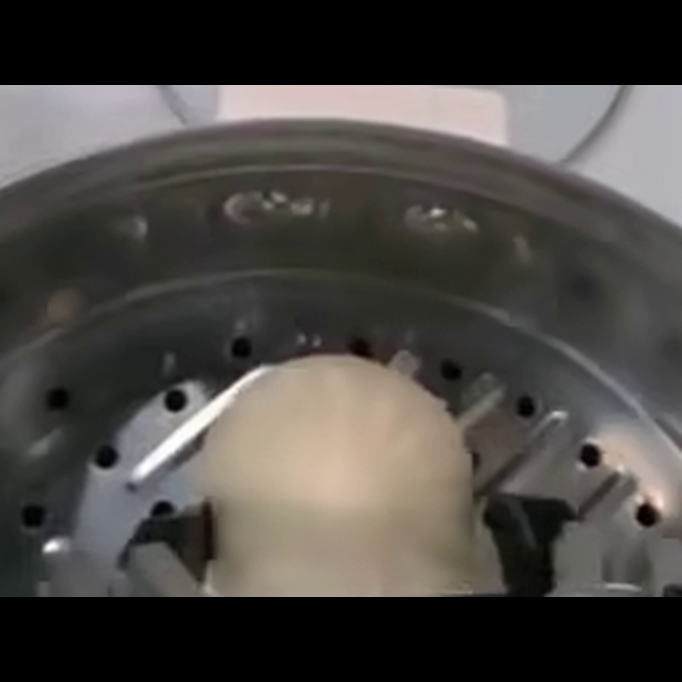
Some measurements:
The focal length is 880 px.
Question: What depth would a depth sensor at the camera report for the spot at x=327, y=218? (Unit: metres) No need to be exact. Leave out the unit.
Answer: 0.23

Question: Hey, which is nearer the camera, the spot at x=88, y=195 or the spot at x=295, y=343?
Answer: spot at x=88, y=195

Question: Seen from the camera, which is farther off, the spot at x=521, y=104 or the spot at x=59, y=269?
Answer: spot at x=521, y=104

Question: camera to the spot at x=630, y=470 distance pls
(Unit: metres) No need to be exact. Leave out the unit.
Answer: 0.26

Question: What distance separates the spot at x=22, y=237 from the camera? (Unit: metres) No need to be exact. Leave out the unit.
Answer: 0.20

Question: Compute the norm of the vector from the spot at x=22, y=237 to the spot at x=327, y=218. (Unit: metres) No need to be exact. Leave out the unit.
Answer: 0.08

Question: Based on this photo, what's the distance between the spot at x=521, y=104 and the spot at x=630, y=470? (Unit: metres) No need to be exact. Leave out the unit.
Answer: 0.26

